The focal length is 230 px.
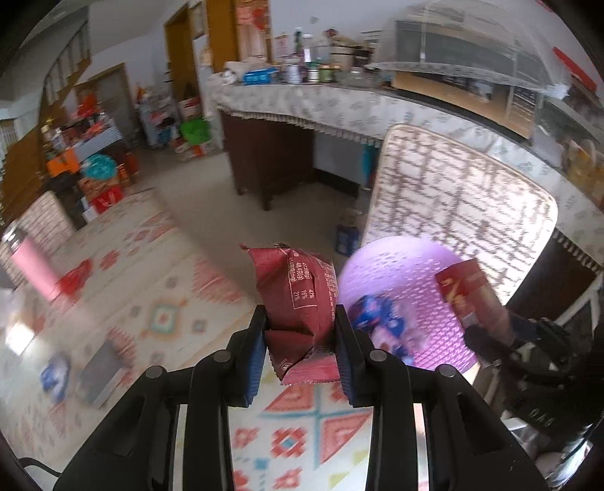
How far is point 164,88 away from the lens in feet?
8.215

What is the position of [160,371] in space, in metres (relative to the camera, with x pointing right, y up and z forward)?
(-0.050, -0.042, 0.063)

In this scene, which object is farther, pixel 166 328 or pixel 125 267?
pixel 125 267

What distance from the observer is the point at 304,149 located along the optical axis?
159.6 centimetres

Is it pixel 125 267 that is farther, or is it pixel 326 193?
pixel 326 193

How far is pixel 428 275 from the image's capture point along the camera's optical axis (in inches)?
13.15

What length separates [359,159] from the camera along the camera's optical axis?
1.474m

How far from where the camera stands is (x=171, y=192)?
1964 mm

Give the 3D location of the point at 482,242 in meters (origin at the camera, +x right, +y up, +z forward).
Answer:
(0.370, 0.019, 0.365)

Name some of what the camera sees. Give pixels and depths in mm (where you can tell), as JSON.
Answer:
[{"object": "crumpled dark red snack wrapper", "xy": [298, 298], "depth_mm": 98}, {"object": "cluttered counter", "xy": [339, 98], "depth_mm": 720}, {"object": "small blue wrapper", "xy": [54, 377]}, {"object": "red-patterned cloth", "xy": [150, 302], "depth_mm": 273}, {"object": "purple perforated waste basket", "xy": [411, 286], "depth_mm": 354}, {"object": "pink bottle", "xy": [30, 264]}]

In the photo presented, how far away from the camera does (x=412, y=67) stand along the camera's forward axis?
1.635 ft

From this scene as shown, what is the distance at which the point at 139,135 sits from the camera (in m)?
3.036

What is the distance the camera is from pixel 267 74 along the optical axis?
90.8cm

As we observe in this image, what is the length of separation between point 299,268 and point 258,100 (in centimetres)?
120.3

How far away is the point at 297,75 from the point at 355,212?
0.731 metres

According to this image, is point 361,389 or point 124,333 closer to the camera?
point 361,389

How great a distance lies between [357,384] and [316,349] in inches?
1.25

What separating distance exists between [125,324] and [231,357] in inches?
11.33
